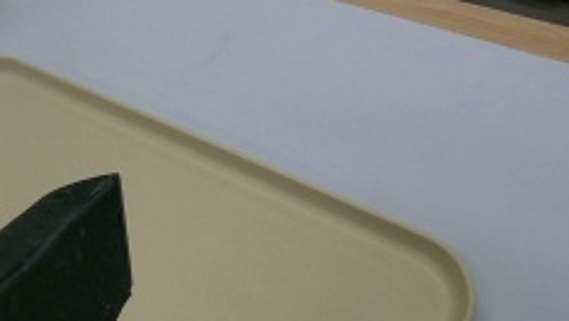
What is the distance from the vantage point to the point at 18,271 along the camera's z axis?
0.214ft

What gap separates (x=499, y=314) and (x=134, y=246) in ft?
0.59

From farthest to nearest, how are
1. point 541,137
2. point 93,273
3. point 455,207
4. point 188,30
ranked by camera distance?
point 188,30 > point 541,137 > point 455,207 > point 93,273

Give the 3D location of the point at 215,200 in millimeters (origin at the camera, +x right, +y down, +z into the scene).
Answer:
(-37, 22, 292)

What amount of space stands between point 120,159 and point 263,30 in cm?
17.2

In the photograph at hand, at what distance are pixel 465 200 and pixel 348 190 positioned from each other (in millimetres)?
64

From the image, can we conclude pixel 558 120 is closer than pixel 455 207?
No

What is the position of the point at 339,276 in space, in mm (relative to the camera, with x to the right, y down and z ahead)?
(27, 55, 252)

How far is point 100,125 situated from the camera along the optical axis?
34.5 centimetres

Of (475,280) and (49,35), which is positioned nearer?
(475,280)

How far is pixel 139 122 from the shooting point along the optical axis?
0.34 meters

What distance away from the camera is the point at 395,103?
1.152 ft

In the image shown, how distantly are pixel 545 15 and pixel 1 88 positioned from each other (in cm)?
161.1

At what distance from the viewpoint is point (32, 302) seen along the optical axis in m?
0.07

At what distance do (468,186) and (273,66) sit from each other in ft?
0.55

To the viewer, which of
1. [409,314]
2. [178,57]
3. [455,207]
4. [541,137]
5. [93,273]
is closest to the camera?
[93,273]

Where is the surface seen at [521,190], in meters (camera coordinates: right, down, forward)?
(0.133, 0.017, 0.288)

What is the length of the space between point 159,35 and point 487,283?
31.2 centimetres

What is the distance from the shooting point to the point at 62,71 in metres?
0.40

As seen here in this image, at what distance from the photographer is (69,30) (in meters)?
0.44

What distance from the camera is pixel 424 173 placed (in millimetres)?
302

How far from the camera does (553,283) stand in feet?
0.80
